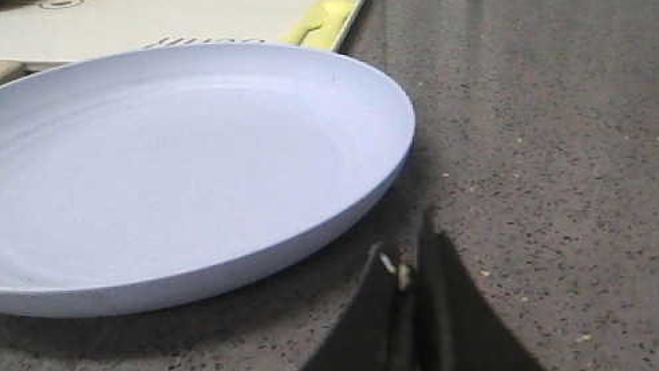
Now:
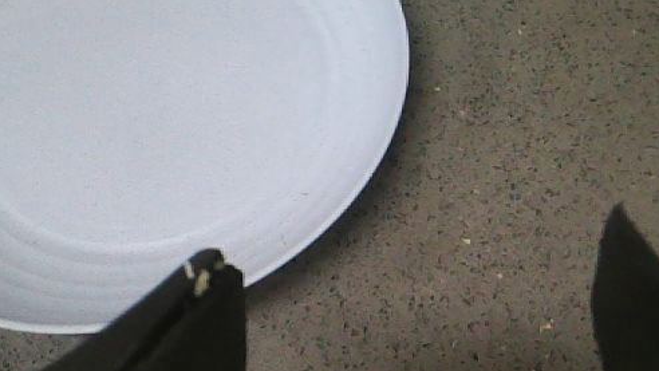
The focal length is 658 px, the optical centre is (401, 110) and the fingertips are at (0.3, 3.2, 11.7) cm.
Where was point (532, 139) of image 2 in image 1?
[543, 204]
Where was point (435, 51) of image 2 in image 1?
[442, 154]
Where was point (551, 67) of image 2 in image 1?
[553, 160]
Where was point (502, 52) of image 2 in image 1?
[505, 153]
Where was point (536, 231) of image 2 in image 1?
[559, 265]
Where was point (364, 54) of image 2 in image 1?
[375, 144]
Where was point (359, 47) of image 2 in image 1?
[371, 142]
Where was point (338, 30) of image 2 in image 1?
[351, 137]
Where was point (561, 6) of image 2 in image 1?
[556, 126]
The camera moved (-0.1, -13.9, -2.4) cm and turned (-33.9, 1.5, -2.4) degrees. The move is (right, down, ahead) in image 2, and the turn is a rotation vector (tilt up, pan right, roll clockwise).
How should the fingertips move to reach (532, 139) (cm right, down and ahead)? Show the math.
Same point in image 1: (543, 204)
Lens distortion: small
With the camera's turn undone = (543, 204) rotated by (33.9, -1.5, 2.4) degrees = (542, -200)
Parallax in y = -200 - 139 = -339 px
Pixels from centre = -200 - 110 = -310 px
Depth = (focal length * move down - pixels from centre * move ahead) / parallax = (658 * (-13.9) - (-310) * (-2.4)) / (-339) = (-9146.2 - 744) / (-339) = -9890.2 / (-339) = 29.2 cm
Right of the camera = (x - centre x) * depth / focal length = (532 - 401) * 29.2 / 658 = 5.8 cm
Down from the camera = (y - centre y) * depth / focal length = (139 - 110) * 29.2 / 658 = 1.3 cm
Offset = (right, down, depth) - fingertips = (5.8, 1.3, 29.2) - (0.3, 3.2, 11.7) = (5.5, -1.9, 17.5) cm
If I closed now, would that point be between the fingertips? no
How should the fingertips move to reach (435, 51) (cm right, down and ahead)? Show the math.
Same point in image 1: (442, 154)
Lens distortion: small
With the camera's turn undone = (442, 154) rotated by (33.9, -1.5, 2.4) degrees = (436, -269)
Parallax in y = -269 - 51 = -320 px
Pixels from centre = -269 - 110 = -379 px
Depth = (focal length * move down - pixels from centre * move ahead) / parallax = (658 * (-13.9) - (-379) * (-2.4)) / (-320) = (-9146.2 - 909.6) / (-320) = -10055.8 / (-320) = 31.4 cm
Right of the camera = (x - centre x) * depth / focal length = (435 - 401) * 31.4 / 658 = 1.6 cm
Down from the camera = (y - centre y) * depth / focal length = (51 - 110) * 31.4 / 658 = -2.8 cm
Offset = (right, down, depth) - fingertips = (1.6, -2.8, 31.4) - (0.3, 3.2, 11.7) = (1.3, -6.0, 19.7) cm
If I closed now, would that point be between the fingertips? no
